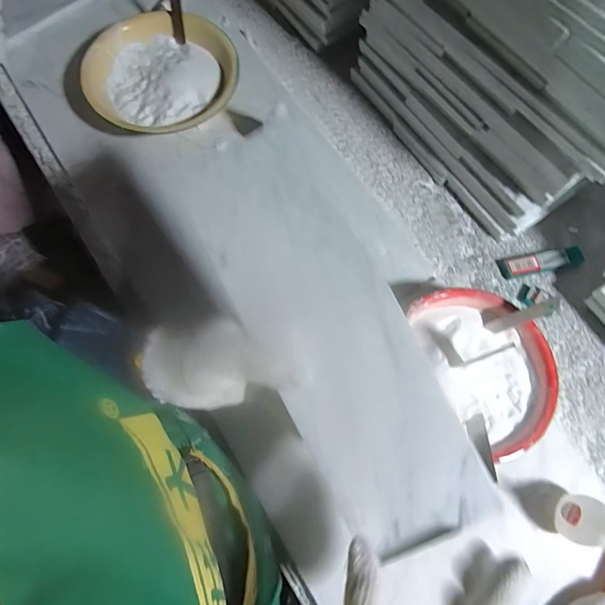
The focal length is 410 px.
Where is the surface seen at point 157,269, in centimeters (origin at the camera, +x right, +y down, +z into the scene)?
(-17.2, -3.9, 48.9)

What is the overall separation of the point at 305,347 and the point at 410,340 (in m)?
0.070

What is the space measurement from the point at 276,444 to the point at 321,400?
0.158 meters

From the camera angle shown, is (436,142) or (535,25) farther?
(436,142)

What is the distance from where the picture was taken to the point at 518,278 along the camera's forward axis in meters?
0.503

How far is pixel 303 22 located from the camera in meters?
0.580

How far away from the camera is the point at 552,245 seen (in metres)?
0.519

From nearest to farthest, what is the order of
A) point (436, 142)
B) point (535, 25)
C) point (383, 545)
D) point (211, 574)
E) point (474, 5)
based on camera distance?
1. point (211, 574)
2. point (383, 545)
3. point (535, 25)
4. point (474, 5)
5. point (436, 142)

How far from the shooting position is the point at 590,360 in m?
0.475

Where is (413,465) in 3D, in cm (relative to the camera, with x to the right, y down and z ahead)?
(7.5, 11.1, 27.9)

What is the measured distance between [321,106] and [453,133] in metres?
0.187

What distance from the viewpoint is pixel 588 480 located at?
430 mm

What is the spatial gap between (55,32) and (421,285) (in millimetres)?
629

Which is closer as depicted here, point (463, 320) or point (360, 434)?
point (360, 434)

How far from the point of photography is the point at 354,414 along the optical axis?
0.278m

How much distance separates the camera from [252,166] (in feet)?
0.939

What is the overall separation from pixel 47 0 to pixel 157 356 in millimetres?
628

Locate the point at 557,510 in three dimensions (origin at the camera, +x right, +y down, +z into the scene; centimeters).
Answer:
(25.4, 20.7, 41.1)

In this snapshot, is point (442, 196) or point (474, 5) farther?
point (442, 196)

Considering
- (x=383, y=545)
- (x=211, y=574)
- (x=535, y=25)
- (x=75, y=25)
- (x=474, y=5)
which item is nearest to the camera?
(x=211, y=574)

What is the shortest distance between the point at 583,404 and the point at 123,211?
57.8 centimetres

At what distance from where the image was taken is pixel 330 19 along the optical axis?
1.781 feet

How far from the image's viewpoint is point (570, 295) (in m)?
0.500
